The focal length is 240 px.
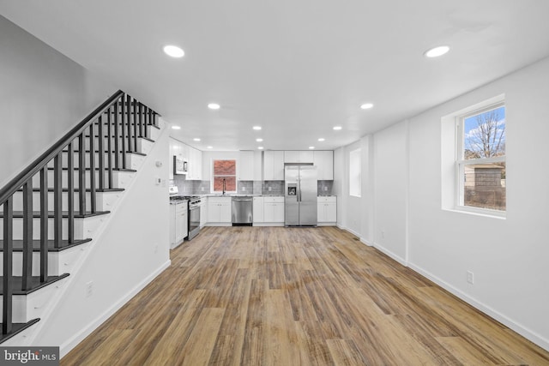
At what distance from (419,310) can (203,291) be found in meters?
2.41

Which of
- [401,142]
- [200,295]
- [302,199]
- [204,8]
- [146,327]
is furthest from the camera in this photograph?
[302,199]

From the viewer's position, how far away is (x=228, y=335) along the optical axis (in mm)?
2086

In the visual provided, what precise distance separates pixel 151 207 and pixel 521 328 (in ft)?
13.4

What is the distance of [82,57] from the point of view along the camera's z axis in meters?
1.95

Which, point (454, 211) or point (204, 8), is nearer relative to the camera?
point (204, 8)

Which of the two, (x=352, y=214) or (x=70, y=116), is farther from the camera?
(x=352, y=214)

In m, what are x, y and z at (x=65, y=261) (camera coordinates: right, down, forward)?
(-1.62, 0.60, 1.85)

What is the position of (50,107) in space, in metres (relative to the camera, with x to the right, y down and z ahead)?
(-2.47, -0.83, 2.62)

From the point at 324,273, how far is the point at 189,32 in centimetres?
330

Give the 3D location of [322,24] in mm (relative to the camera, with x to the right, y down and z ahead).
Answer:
(307, -1023, 1536)

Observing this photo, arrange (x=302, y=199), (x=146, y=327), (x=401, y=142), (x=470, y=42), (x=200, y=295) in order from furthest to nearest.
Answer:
(x=302, y=199), (x=401, y=142), (x=200, y=295), (x=146, y=327), (x=470, y=42)

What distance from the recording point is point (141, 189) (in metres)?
2.96

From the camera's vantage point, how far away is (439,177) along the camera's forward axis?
3131 mm

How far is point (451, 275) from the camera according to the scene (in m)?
2.88

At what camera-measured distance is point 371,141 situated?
510cm

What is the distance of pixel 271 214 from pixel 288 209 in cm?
57

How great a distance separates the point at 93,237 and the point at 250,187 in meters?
5.86

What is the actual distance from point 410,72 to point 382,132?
103 inches

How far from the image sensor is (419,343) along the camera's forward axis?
1979 millimetres

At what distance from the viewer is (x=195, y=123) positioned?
163 inches

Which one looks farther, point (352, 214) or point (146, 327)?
point (352, 214)

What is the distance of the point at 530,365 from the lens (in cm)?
172
